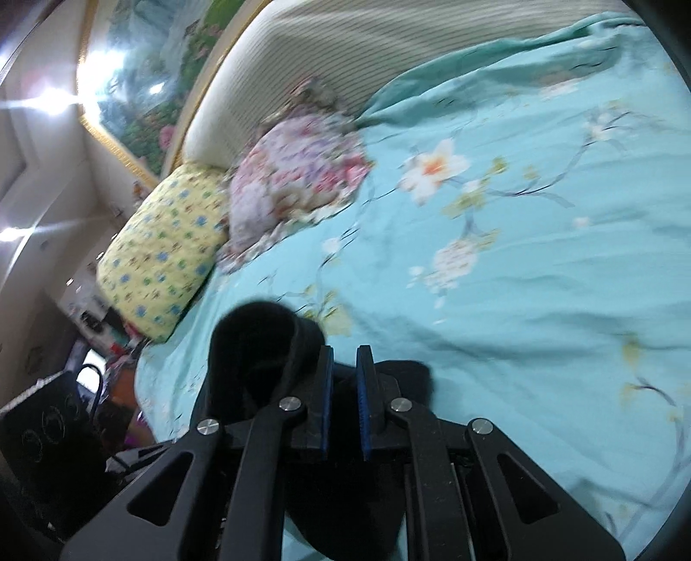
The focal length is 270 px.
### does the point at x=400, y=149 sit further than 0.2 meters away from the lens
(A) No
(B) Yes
B

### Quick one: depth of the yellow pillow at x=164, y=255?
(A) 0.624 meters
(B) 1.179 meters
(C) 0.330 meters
A

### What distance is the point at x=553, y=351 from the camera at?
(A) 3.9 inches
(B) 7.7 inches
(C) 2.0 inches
A

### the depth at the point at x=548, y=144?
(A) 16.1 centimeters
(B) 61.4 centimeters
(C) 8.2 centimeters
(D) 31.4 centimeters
A

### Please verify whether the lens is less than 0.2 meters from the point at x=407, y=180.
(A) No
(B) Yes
A

